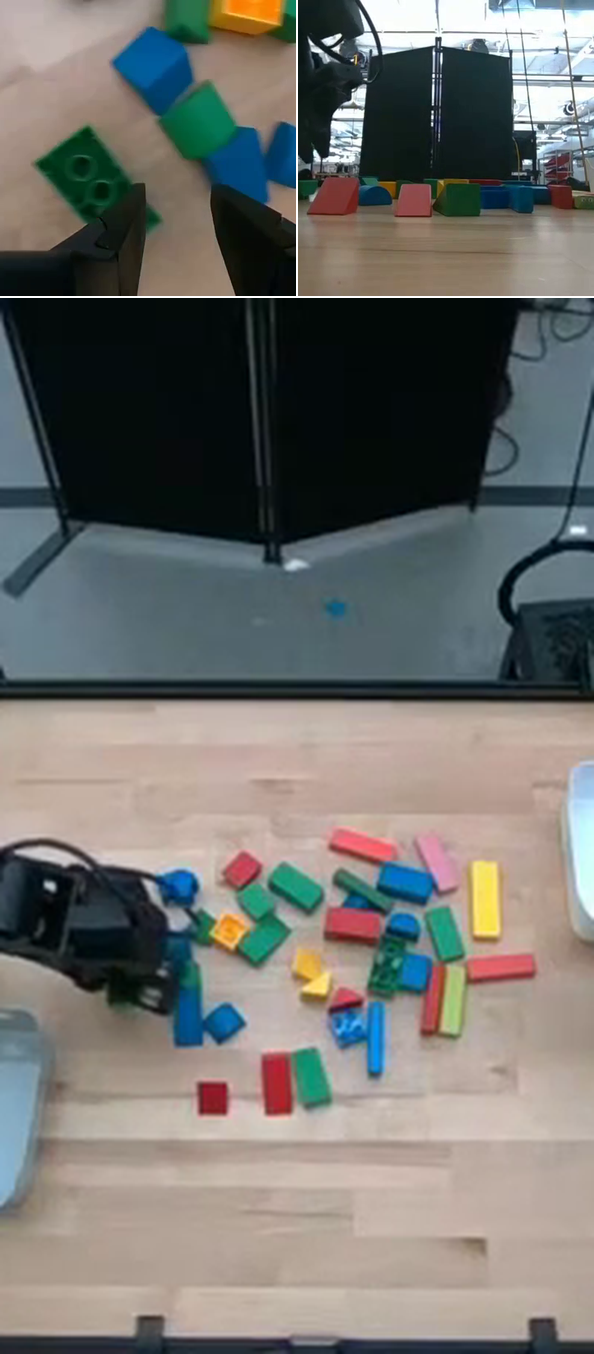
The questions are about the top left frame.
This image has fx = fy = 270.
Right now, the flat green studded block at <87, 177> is 2 inches from the gripper tips.
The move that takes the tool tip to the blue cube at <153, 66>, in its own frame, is 0 inches to the left, 2 inches up and 2 inches forward.
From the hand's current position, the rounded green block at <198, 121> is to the right.
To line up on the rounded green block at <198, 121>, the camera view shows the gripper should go up.
